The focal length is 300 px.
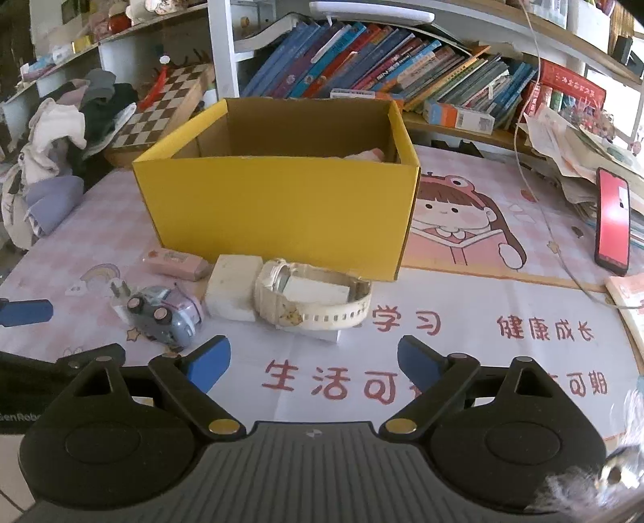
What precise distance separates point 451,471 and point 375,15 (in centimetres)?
57.1

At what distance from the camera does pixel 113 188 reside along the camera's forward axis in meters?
0.431

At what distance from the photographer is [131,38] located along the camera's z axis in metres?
0.568

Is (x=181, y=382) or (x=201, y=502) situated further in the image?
(x=181, y=382)

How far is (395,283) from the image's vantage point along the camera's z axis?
0.887ft

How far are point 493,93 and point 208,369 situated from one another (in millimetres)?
686

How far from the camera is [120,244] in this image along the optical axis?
0.320 m

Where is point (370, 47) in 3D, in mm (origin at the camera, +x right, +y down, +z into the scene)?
(118, -439, 472)

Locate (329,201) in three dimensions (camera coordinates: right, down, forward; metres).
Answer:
(0.014, -0.049, 0.219)

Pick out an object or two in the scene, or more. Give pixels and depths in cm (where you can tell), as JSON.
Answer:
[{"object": "cable", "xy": [564, 265]}, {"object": "pink case", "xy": [175, 264], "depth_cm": 27.0}, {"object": "white plug", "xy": [118, 297], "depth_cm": 22.6}, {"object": "red phone", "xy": [614, 221]}, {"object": "cream wristwatch", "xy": [314, 301], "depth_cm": 22.3}, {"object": "yellow cardboard box", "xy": [277, 213], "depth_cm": 23.4}]

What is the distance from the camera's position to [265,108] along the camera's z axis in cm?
36.3

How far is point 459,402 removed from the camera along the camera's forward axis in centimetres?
6.5

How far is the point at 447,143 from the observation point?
546 mm

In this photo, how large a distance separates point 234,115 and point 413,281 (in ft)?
1.056

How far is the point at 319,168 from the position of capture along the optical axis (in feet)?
0.657

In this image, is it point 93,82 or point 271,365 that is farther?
point 93,82

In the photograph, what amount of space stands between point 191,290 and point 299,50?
53.4cm

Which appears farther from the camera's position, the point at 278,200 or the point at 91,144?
the point at 91,144
